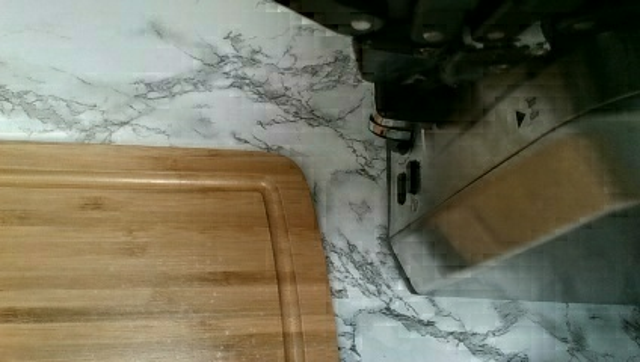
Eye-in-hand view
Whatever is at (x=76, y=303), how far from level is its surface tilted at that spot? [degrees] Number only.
1
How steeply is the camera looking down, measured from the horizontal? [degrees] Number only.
68
